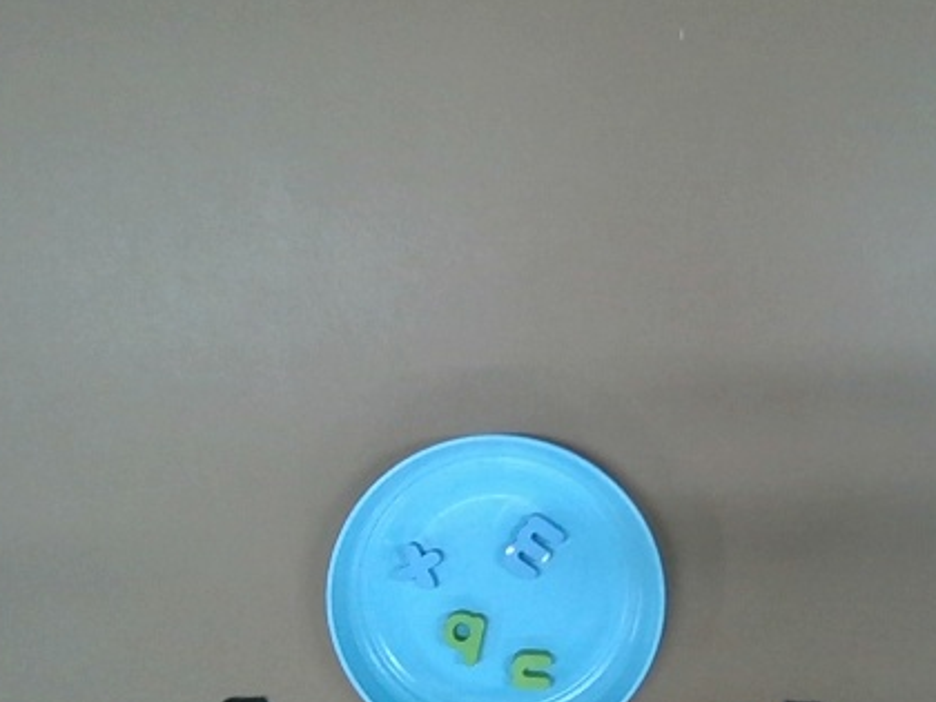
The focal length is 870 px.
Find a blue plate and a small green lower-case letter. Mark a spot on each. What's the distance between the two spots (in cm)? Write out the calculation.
Blue plate: pixel (495, 593), depth ≈ 53.1 cm
Small green lower-case letter: pixel (531, 665), depth ≈ 53.2 cm
Gap in the image plane ≈ 4.9 cm
Depth gap = 53.2 − 53.1 = 0.1 cm
Distance = √(gap in the image plane² + depth gap²) = √(4.9² + 0.1²) = 4.9 cm
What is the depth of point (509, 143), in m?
0.508
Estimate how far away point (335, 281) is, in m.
0.514
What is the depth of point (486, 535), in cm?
52.7
